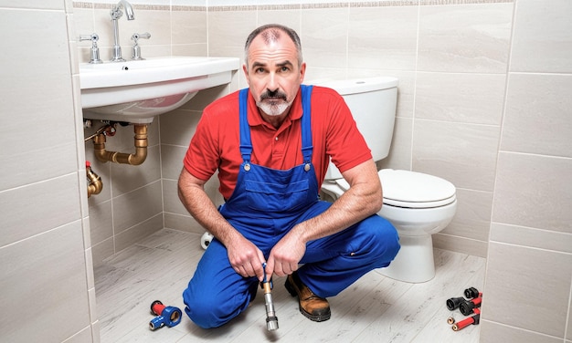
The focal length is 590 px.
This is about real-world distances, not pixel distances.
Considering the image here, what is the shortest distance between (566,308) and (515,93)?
55 cm

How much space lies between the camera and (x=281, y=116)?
1.89m

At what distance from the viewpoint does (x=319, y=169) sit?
6.36 ft

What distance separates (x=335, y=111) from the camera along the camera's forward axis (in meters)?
1.90

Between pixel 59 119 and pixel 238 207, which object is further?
pixel 238 207

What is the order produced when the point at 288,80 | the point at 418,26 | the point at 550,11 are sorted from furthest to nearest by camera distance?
the point at 418,26 → the point at 288,80 → the point at 550,11

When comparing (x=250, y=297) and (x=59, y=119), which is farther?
(x=250, y=297)

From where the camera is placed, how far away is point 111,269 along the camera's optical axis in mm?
2381

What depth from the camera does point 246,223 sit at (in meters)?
1.97

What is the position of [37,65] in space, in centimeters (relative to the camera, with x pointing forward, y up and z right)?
(130, 23, -54)

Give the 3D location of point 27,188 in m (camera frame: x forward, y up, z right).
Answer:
(1.33, -0.04, -0.58)

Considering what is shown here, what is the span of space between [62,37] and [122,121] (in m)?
0.98

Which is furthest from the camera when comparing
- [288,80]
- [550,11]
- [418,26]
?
[418,26]

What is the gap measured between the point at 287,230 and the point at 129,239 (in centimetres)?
98

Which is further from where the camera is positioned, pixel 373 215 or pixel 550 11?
pixel 373 215

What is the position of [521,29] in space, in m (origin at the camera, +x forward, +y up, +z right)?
(1.38, 0.33, 0.55)

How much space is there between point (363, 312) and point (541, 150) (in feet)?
2.91

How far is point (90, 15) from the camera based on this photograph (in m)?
2.22

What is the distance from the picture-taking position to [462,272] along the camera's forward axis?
2.37 metres

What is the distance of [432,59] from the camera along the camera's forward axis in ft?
7.86

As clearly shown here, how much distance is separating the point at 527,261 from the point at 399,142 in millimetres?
1130

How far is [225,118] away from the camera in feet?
6.23

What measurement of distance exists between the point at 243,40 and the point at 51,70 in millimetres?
1441
